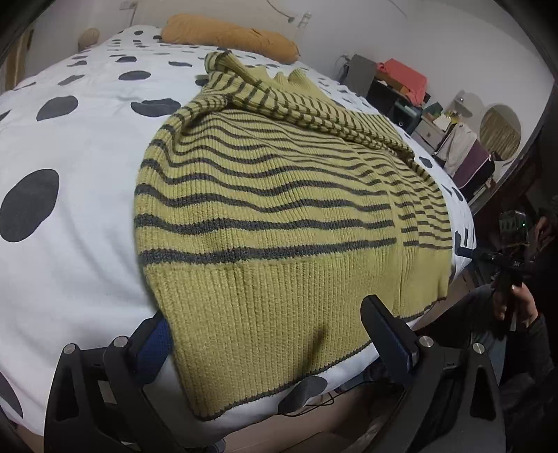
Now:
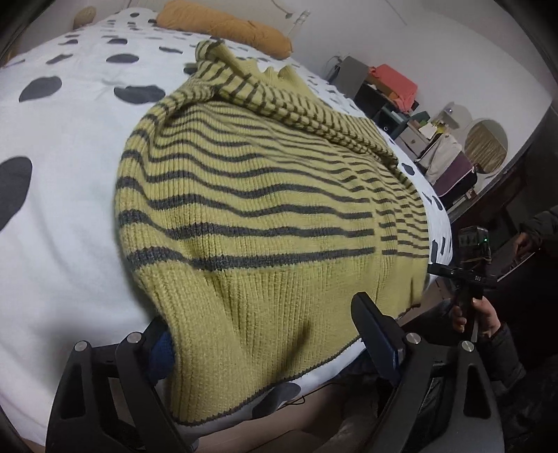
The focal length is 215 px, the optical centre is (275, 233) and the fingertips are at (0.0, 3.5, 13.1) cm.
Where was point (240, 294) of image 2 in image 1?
[262, 284]
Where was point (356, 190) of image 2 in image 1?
[373, 184]
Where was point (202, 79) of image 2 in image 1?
[214, 89]
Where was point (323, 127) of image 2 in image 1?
[337, 126]
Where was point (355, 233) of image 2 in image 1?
[375, 224]
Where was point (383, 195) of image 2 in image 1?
[401, 188]
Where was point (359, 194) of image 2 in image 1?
[376, 187]
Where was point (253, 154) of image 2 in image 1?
[270, 155]
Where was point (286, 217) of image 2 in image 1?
[305, 211]
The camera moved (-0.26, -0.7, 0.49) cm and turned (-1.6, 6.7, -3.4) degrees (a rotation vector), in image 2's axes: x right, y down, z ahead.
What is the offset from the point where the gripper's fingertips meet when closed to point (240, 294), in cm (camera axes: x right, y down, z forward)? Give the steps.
Same point in image 1: (262, 284)
Lens distortion: too large to triangulate
Depth by eye ≈ 9.3 cm
Right of the camera = (x - centre x) * depth / focal length = (240 - 275) * 9.3 / 215 = -1.5 cm
Down from the camera = (y - centre y) * depth / focal length = (294 - 233) * 9.3 / 215 = 2.6 cm
Offset = (right, down, depth) - fingertips = (-1.5, 2.6, 9.3) - (0.0, 3.5, 13.1) = (-1.5, -0.9, -3.8) cm
Between the fingers? maybe
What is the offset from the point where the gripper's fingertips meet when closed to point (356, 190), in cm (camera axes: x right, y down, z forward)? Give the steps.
Same point in image 1: (373, 184)
Lens distortion: small
Corrected for the turn = (373, 184) rotated by (1.6, -6.7, 3.4) degrees = (347, 185)
Parallax in x = 347 - 356 = -9 px, too small to triangulate
Depth by eye ≈ 20.0 cm
Right of the camera ≈ 8.1 cm
Down from the camera ≈ -4.3 cm
Offset = (right, down, depth) - fingertips = (8.1, -4.3, 20.0) - (0.0, 3.5, 13.1) = (8.1, -7.8, 6.9) cm
Between the fingers? no
